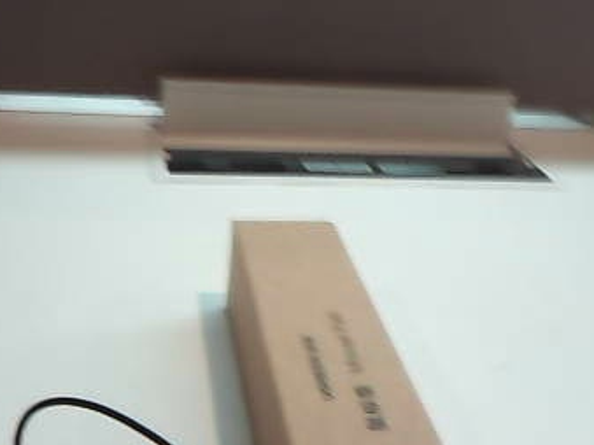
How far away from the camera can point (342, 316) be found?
417 millimetres

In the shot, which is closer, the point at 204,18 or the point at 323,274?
the point at 323,274

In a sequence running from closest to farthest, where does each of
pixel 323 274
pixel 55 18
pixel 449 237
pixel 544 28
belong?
pixel 323 274 < pixel 449 237 < pixel 55 18 < pixel 544 28

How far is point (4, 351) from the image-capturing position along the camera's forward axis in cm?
46.3

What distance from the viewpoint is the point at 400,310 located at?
55.1 cm

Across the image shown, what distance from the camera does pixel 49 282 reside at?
0.528 meters

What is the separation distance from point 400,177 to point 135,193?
0.250 metres

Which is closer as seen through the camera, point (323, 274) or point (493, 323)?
point (323, 274)

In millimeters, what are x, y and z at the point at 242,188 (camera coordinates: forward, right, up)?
(688, -47, 30)

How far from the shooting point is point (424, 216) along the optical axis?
0.682 meters

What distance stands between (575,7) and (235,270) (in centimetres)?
53.3

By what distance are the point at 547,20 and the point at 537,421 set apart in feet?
1.620

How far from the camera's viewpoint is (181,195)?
66.4 centimetres

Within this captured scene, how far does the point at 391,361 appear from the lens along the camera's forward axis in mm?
388

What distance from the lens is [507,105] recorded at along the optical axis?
83.7 cm

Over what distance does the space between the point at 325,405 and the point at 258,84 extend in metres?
0.469

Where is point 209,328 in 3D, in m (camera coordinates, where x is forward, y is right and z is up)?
(0.505, -0.055, -0.067)

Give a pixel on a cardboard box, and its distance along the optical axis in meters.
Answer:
(333, 395), 0.362 meters
